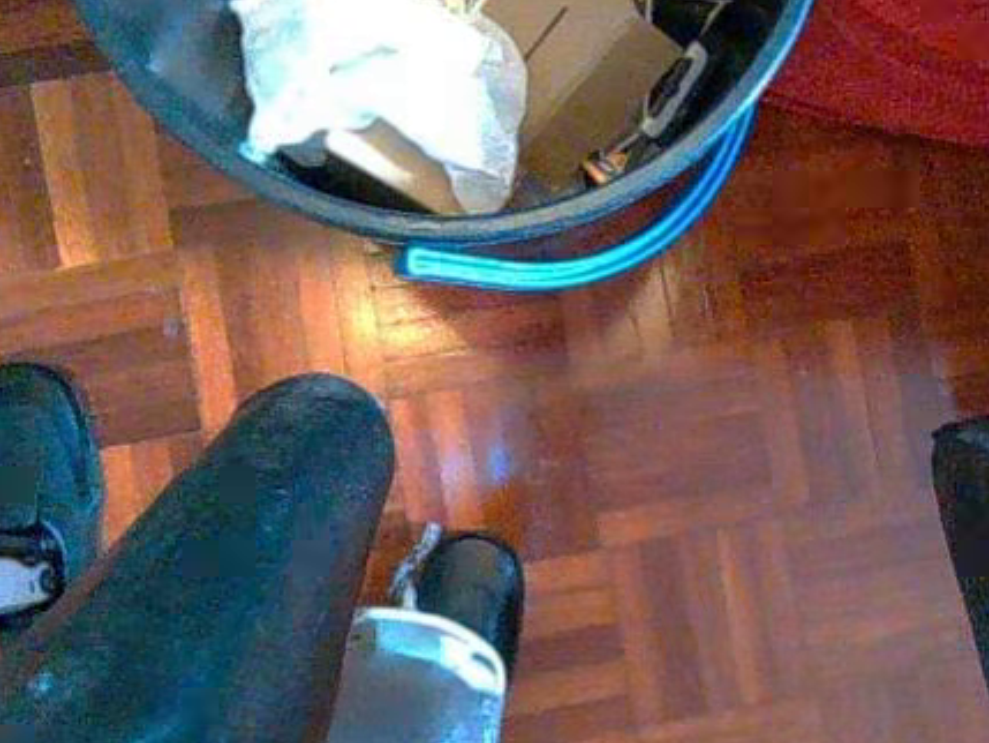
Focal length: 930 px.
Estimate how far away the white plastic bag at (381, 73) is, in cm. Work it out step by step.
Real size ≈ 14.4 cm
Endpoints: (243, 38), (524, 110)
Size in the image = sqrt((524 - 243)^2 + (110 - 38)^2) = 290 px
Distance = focal length * real size / size in the image = 930 * 14.4 / 290 = 46.2 cm
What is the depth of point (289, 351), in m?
0.627
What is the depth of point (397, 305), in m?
0.633
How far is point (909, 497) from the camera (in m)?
0.653
